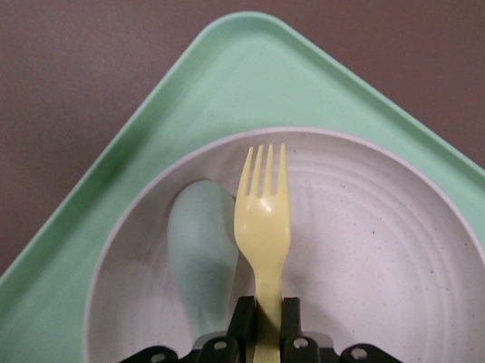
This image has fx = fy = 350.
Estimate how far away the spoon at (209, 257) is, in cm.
16.2
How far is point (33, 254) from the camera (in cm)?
18.1
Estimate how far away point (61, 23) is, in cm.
20.5
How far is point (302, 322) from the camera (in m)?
0.183
